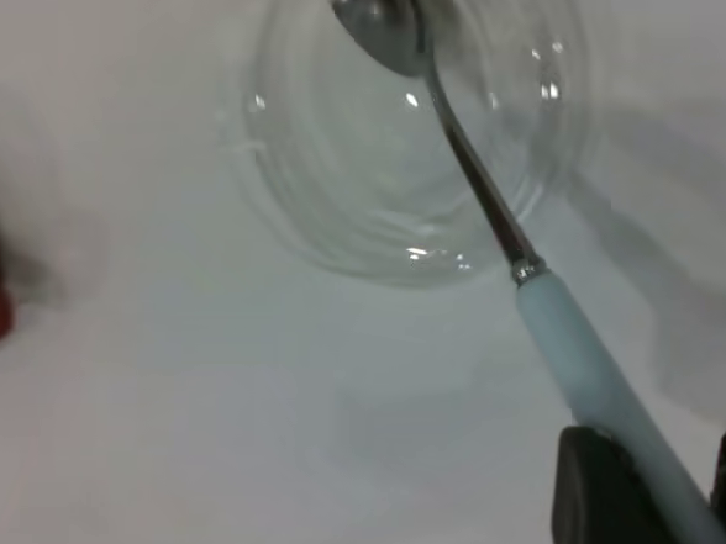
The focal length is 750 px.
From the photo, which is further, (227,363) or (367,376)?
(227,363)

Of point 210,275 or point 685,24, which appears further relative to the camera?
point 210,275

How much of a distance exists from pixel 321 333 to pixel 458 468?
0.177 ft

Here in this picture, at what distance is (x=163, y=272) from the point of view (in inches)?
9.87

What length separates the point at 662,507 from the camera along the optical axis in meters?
0.106

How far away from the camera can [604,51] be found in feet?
0.501

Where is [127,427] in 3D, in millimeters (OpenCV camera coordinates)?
(-89, 59, 288)

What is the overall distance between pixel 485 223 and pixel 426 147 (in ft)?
0.077

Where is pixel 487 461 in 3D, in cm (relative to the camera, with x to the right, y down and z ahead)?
(3.3, 5.0, 19.8)

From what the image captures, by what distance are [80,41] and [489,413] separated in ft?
0.561

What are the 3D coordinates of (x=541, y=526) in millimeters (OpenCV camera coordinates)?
(46, 65, 194)

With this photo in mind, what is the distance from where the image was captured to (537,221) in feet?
0.560

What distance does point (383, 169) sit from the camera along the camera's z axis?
0.190 m

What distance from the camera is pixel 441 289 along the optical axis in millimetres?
190

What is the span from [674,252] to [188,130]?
5.55 inches

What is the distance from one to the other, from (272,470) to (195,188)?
3.75 inches

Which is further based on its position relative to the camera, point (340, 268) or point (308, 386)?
point (308, 386)

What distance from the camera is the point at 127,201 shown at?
25.1 centimetres

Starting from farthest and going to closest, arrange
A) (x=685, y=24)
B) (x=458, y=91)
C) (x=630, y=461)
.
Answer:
(x=458, y=91) → (x=685, y=24) → (x=630, y=461)

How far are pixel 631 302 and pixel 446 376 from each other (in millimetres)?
54

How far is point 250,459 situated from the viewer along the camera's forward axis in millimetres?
253

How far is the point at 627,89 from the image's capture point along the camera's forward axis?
0.499 feet

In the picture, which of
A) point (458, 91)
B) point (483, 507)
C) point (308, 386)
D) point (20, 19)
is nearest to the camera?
point (458, 91)
